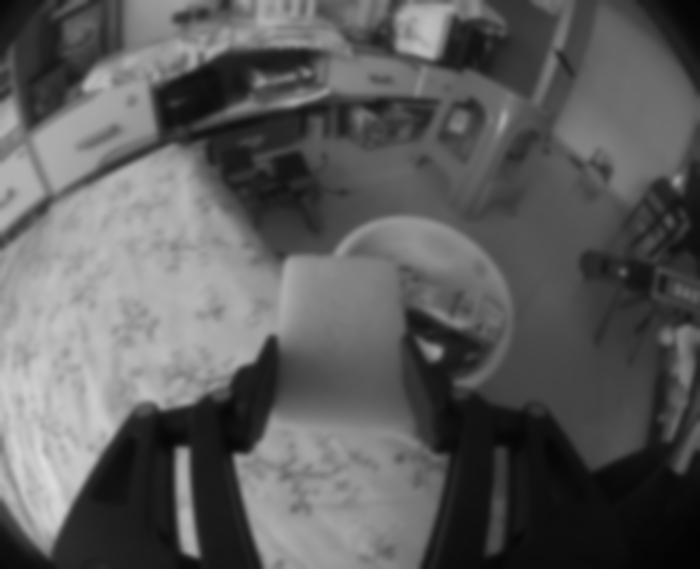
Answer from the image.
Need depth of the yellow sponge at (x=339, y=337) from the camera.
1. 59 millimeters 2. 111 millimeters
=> 2.
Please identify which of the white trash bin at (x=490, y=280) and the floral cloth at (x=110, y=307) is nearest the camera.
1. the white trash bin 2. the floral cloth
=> 2.
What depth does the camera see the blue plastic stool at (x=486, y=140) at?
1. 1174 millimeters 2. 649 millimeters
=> 2.
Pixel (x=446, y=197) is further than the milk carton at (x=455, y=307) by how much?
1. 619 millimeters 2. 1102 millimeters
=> 1.
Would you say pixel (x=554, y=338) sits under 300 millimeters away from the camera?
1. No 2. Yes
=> 1.
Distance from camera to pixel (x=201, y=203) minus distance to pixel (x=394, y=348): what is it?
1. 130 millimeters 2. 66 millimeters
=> 1.
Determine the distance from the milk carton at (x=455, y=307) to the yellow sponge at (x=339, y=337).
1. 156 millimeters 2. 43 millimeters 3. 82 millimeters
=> 1.
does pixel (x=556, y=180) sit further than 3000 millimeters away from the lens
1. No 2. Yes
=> 1.
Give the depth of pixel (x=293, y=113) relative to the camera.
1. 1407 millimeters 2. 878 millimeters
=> 2.
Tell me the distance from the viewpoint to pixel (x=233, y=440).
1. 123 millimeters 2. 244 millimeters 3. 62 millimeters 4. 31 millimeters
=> 3.
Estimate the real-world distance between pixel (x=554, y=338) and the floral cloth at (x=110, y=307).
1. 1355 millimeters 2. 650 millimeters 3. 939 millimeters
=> 3.
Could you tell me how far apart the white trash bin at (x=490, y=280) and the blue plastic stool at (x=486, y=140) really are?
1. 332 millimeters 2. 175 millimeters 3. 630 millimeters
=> 3.
